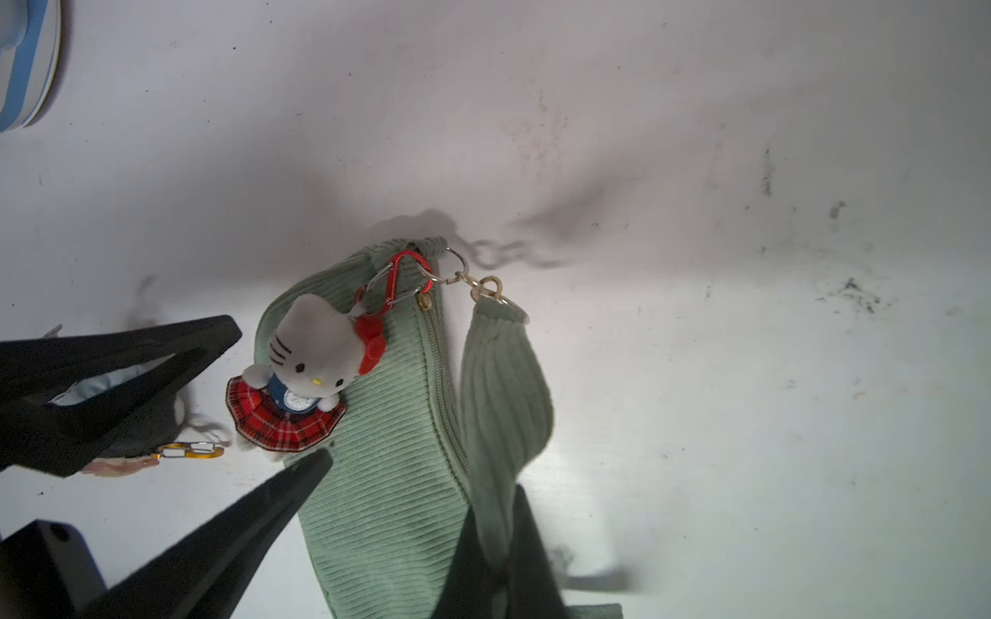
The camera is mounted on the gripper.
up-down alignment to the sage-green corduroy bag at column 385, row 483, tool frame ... 10.6cm down
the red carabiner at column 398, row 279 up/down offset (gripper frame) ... 0.9cm up
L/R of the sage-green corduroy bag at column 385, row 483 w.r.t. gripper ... left
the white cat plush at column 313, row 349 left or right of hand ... left
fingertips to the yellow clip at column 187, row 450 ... 33.7cm
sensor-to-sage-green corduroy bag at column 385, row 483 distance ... 22.2cm
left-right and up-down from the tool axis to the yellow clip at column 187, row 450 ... 26.5cm left / 14.6cm down
